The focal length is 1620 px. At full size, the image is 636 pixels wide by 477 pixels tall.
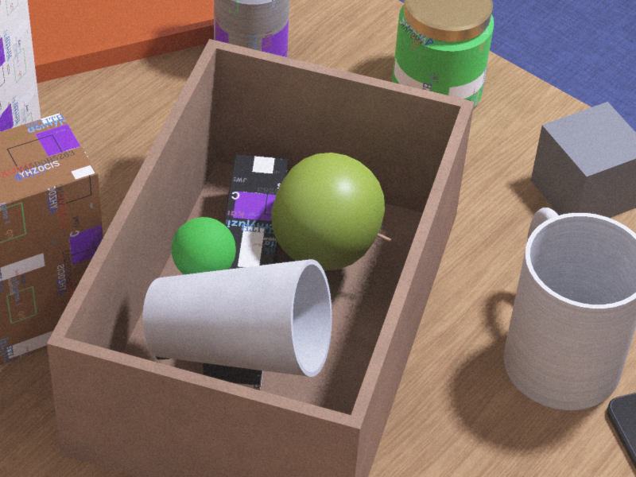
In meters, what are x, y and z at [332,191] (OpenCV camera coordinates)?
(0.010, -0.032, 1.114)

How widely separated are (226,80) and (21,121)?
0.507ft

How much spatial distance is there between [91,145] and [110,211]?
0.073 m

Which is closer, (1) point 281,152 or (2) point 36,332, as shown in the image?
(2) point 36,332

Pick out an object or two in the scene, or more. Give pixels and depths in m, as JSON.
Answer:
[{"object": "cube", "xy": [587, 163], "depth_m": 1.205}, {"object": "cup", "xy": [243, 317], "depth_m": 1.008}]

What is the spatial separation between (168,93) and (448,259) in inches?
11.01

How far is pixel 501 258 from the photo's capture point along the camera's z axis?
1219 mm

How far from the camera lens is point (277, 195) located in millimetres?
1139

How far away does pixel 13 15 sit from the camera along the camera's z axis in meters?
1.132

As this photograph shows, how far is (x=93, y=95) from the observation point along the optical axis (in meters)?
1.317

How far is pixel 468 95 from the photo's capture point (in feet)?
4.270

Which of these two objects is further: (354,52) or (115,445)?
(354,52)

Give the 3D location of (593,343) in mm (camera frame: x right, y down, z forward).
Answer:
(182, 70, 1072)

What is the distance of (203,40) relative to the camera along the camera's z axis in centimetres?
136.2

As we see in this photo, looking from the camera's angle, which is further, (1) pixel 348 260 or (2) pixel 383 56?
(2) pixel 383 56

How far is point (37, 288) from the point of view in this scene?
3.584 feet

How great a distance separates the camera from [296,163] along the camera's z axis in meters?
1.245

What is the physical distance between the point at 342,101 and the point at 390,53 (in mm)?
198
